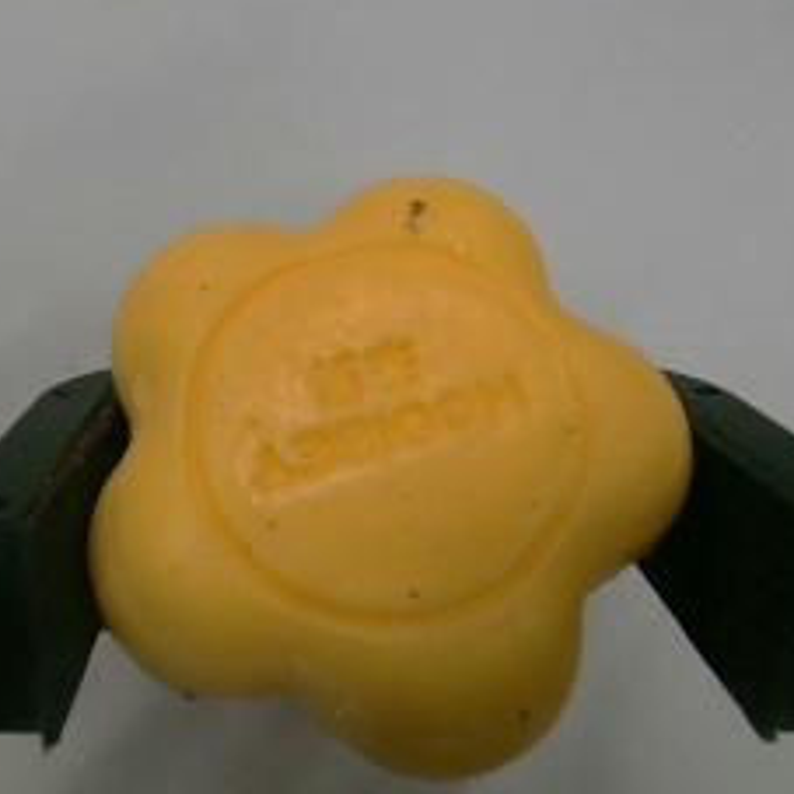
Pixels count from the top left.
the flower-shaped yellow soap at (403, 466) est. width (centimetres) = 5.5
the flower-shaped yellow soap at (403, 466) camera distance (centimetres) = 6.6
